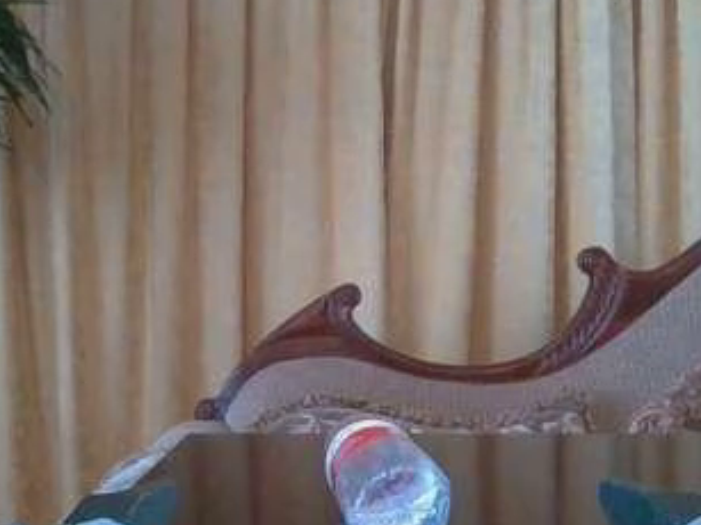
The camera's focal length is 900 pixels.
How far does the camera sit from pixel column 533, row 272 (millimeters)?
2527
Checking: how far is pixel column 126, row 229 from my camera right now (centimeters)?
258.3
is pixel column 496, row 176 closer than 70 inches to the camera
No
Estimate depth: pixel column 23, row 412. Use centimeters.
257.6
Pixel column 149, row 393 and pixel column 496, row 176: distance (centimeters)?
117.5
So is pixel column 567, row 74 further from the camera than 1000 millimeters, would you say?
Yes
